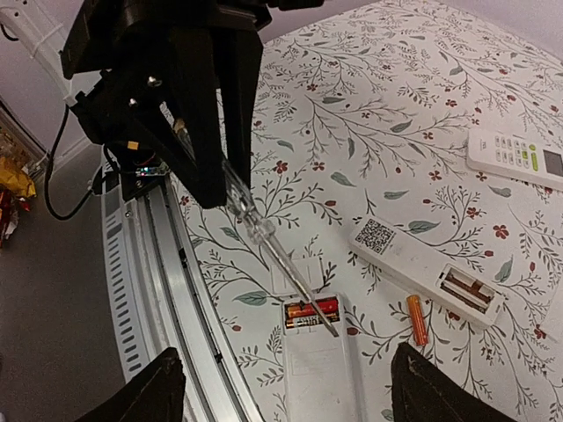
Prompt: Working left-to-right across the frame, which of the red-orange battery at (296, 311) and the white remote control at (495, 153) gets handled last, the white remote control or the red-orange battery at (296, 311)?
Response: the white remote control

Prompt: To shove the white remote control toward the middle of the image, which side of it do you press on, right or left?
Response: right

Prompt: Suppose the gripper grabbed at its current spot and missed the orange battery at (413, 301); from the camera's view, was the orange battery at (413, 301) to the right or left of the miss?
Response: right

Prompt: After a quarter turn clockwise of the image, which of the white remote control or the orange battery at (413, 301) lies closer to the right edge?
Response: the white remote control

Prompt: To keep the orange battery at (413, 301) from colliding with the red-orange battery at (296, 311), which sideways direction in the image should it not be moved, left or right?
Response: left

